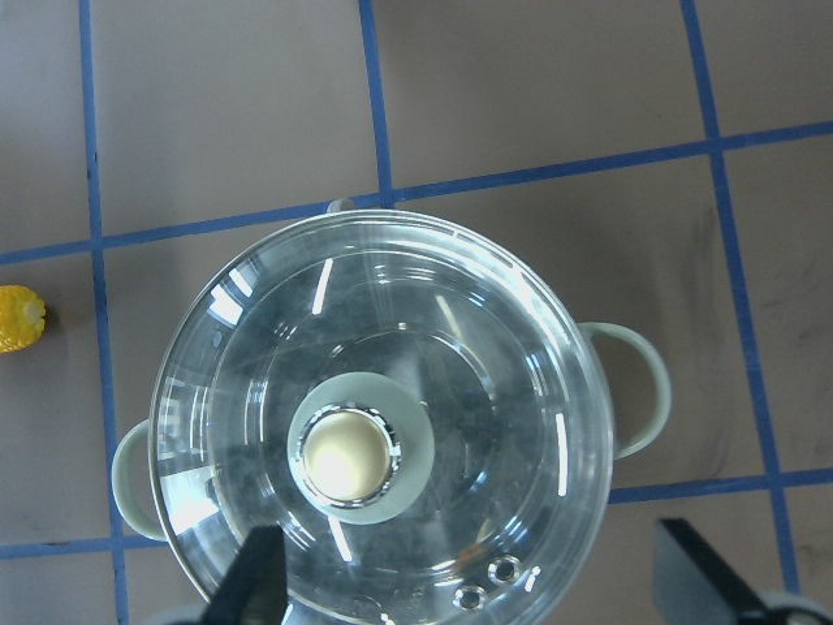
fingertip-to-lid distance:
13.6 cm
